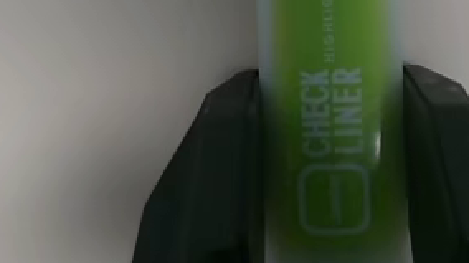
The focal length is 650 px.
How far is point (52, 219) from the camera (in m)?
0.12
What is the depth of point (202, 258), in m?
0.07
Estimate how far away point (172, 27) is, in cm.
12.4
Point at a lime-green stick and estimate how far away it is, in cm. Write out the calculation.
Position in the image: (332, 0)
Opposite edges: (265, 102), (400, 94)
Apparent span = √((400 − 265)² + (102 − 94)²) = 135 px
Actual span ≈ 2.2 cm
Distance from the camera = focal length × actual span ÷ apparent span = 650 × 2.2 ÷ 135 = 10.6 cm
